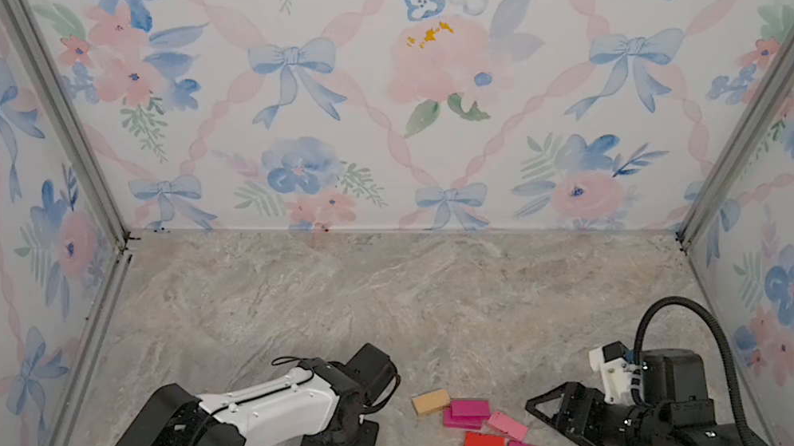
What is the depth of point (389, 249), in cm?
121.6
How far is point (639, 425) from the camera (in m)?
0.707
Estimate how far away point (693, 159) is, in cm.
113.1
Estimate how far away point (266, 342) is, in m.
1.069
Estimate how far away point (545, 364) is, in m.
1.045
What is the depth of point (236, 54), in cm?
97.5
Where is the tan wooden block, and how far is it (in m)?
(428, 402), 0.986 m
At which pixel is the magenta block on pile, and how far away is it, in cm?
(472, 413), 96.3 cm
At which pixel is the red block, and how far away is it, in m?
(479, 443), 0.946 m
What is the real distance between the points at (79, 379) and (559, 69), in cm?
99.2
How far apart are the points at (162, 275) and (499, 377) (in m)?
0.671
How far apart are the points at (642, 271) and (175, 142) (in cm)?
93.8
